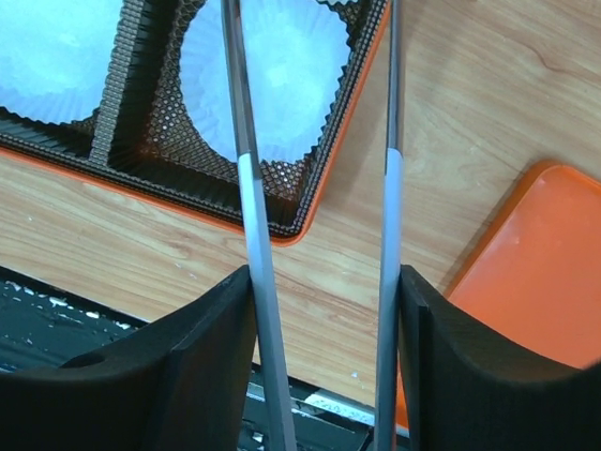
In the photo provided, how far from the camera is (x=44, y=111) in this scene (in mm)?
251

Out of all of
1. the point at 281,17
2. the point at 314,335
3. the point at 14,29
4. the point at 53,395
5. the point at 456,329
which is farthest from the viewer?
the point at 314,335

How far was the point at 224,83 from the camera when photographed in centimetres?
25.0

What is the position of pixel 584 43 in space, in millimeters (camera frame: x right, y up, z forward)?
(158, 102, 239)

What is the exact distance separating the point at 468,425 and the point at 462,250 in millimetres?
237

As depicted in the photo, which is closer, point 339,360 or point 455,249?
point 455,249

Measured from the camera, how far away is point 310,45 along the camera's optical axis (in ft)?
0.77

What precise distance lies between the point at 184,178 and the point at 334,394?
7.17 inches

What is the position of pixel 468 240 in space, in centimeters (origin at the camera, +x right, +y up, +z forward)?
(10.6, -0.9, 28.0)

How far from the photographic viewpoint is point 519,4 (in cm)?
23.6

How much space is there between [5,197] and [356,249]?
0.21m

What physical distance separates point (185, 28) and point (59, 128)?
0.08m

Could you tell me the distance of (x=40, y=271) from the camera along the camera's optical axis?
307 mm

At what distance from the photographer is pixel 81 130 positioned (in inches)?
9.90

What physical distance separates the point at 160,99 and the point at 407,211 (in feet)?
0.51

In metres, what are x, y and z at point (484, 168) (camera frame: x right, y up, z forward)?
(0.110, 0.034, 0.265)

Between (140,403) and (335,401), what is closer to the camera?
(140,403)

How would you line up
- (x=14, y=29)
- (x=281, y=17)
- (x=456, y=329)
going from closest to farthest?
(x=456, y=329)
(x=281, y=17)
(x=14, y=29)

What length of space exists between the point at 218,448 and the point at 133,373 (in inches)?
1.78

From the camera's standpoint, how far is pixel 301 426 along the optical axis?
332 mm

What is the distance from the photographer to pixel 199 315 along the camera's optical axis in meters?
0.10

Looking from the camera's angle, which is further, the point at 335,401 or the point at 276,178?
the point at 335,401

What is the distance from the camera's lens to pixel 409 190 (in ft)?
0.89
